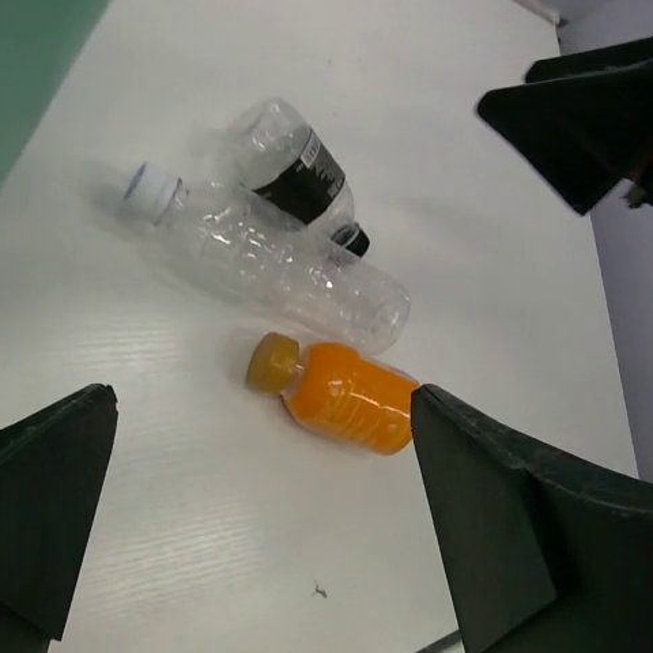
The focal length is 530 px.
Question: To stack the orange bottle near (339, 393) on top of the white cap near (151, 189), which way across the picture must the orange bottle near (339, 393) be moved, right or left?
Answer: left

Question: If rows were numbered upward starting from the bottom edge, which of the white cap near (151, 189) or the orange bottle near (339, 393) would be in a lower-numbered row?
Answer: the orange bottle

